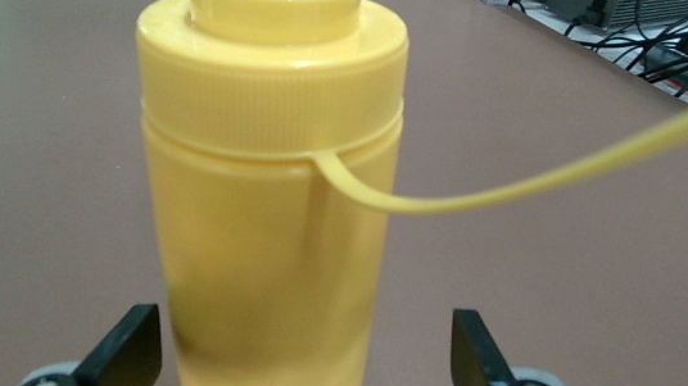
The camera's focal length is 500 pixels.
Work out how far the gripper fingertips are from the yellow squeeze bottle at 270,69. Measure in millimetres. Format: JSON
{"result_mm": 103}
